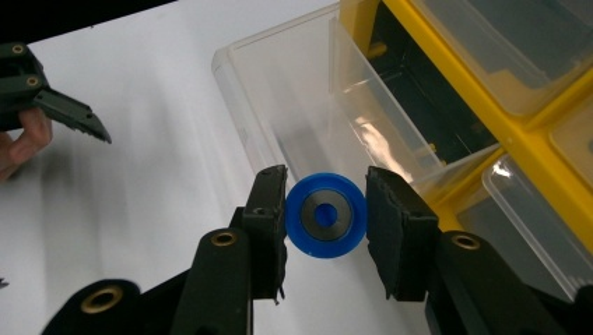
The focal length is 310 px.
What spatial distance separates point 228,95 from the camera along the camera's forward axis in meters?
0.166

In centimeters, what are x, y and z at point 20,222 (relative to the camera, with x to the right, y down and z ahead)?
(-22.6, 4.5, 24.7)

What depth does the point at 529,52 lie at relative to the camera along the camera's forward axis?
0.113 meters

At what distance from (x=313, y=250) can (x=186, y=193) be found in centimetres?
19.2

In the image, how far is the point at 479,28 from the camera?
0.424 ft

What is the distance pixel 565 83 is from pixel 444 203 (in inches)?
4.39

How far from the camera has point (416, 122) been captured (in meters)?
0.233

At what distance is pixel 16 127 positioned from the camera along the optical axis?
19.7 centimetres

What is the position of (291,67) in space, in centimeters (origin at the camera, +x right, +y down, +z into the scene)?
(-0.3, -6.9, 21.1)

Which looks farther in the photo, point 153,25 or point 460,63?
point 153,25

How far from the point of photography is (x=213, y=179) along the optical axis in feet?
0.837

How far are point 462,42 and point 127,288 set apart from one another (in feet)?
0.509

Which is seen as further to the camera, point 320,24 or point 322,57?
point 322,57

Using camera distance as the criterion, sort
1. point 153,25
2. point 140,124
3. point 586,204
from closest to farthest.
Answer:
point 586,204, point 140,124, point 153,25

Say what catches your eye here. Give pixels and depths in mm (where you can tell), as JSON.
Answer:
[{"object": "clear drawer", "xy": [280, 117]}, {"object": "worktop", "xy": [160, 196], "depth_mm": 251}, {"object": "blue wheel", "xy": [325, 215], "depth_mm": 85}, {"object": "yellow organiser", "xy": [532, 147], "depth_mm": 120}]

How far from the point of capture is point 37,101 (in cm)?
17.5

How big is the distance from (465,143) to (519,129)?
10.2cm

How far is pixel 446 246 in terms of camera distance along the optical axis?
0.211 feet
